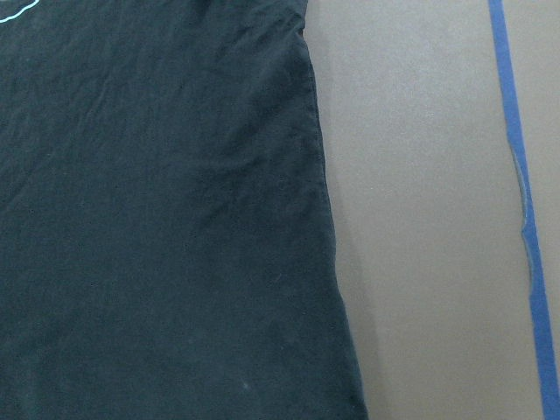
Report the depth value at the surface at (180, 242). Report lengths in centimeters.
29.2 centimeters, roughly.
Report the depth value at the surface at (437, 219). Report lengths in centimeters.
26.7 centimeters, roughly.
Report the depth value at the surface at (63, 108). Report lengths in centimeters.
34.6 centimeters, roughly.
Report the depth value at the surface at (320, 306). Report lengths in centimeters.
25.6 centimeters, roughly.
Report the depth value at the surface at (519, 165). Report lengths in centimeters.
26.7 centimeters, roughly.
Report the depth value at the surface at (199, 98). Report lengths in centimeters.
32.4 centimeters, roughly.
